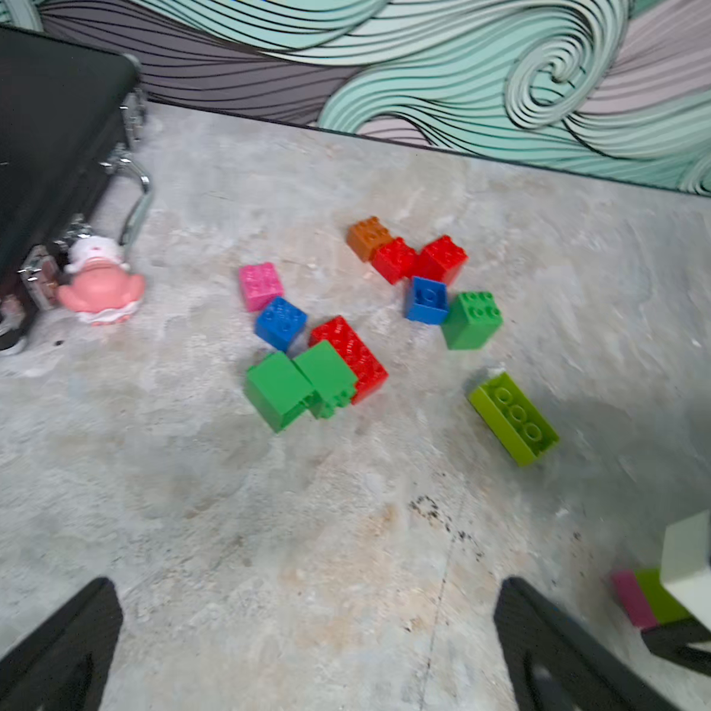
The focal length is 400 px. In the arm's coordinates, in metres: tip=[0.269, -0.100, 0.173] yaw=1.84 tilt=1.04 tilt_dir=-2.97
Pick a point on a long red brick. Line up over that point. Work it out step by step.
Long red brick: pixel (352, 357)
Spot straight below the gripper: (259, 614)
Gap right in the image ≈ 0.060 m
Gap up in the image ≈ 0.161 m
Image right, in the arm's axes = (cos(yaw), sin(yaw)) = (cos(1.84), sin(1.84)) = (-0.266, 0.964)
Image up, in the arm's axes = (-sin(yaw), cos(yaw)) = (-0.964, -0.266)
Move = gap right * image right + gap up * image up = 0.060 * (-0.266, 0.964) + 0.161 * (-0.964, -0.266) = (-0.171, 0.015) m
New position = tip + move = (0.269, -0.100) + (-0.171, 0.015) = (0.098, -0.085) m
Length of the move = sqrt((-0.171)^2 + 0.015^2) = 0.172 m
Lined up to begin with (within 0.02 m)? 0.172 >= 0.02, so no
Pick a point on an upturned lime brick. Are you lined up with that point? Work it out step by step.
Upturned lime brick: pixel (512, 418)
Spot straight below the gripper: (259, 614)
Gap right in the image ≈ 0.186 m
Gap up in the image ≈ 0.123 m
Image right, in the arm's axes = (cos(yaw), sin(yaw)) = (cos(1.84), sin(1.84)) = (-0.266, 0.964)
Image up, in the arm's axes = (-sin(yaw), cos(yaw)) = (-0.964, -0.266)
Move = gap right * image right + gap up * image up = 0.186 * (-0.266, 0.964) + 0.123 * (-0.964, -0.266) = (-0.168, 0.147) m
New position = tip + move = (0.269, -0.100) + (-0.168, 0.147) = (0.101, 0.047) m
Length of the move = sqrt((-0.168)^2 + 0.147^2) = 0.223 m
Lined up (within 0.02 m)? 0.223 >= 0.02, so no
